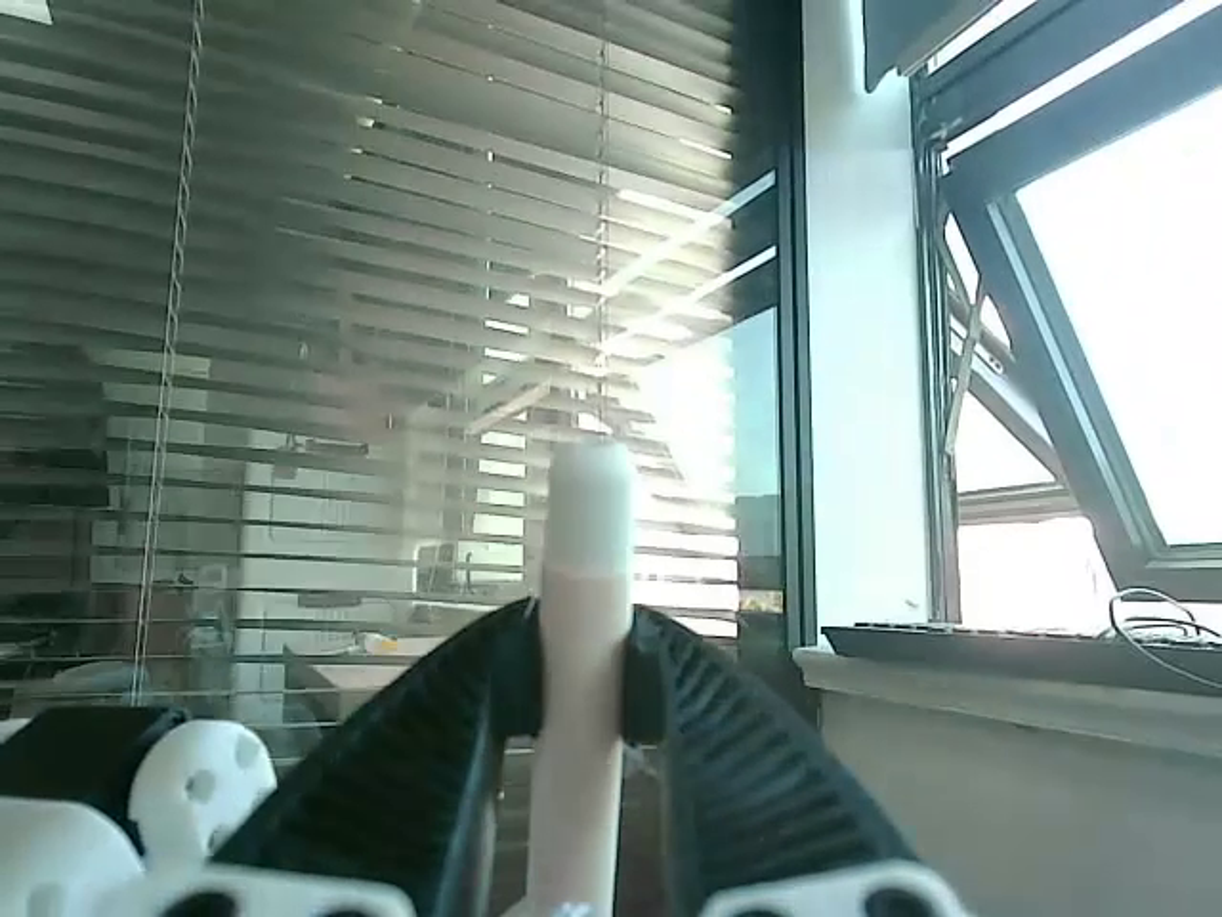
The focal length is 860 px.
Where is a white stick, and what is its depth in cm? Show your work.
Position in the image: (585, 633)
Edge pixels: (542, 677), (620, 682)
Span in the image = sqrt((620 - 542)^2 + (682 - 677)^2) = 78 px
Real span: about 1.1 cm
Depth = focal length * real span / span in the image = 860 * 1.1 / 78 = 12.1 cm
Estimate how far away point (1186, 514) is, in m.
0.688
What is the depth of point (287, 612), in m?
0.603
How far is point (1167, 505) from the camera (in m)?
0.689
